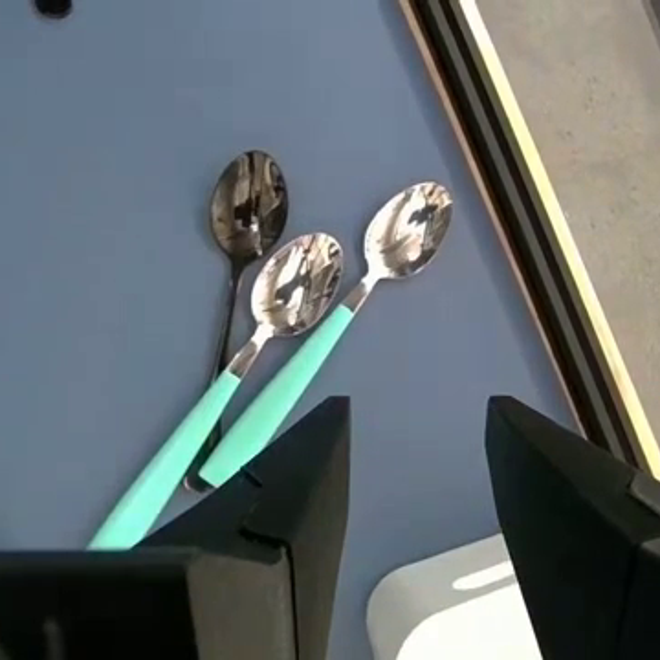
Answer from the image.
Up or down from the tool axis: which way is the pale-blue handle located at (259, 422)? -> Down.
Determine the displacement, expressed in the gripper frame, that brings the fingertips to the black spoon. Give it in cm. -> 7.3 centimeters left, 1.1 centimeters up, 20.7 centimeters forward.
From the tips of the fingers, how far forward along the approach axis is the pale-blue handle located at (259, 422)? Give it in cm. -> 16.5 centimeters.
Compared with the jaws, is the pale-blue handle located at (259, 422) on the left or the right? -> Left.
